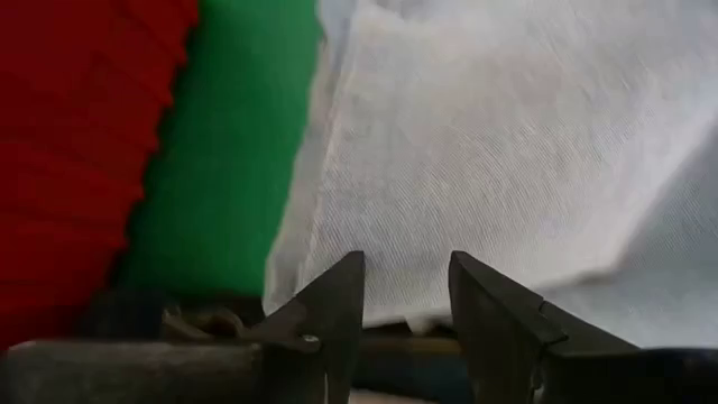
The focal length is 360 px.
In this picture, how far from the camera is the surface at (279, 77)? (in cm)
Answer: 24.5 cm
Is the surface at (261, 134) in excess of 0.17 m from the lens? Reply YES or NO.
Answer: YES
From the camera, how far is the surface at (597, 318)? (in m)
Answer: 0.151 m
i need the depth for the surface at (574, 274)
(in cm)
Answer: 15.9 cm
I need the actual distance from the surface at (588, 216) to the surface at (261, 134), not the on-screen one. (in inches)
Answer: 7.5 in
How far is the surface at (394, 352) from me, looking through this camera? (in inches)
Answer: 6.0 in
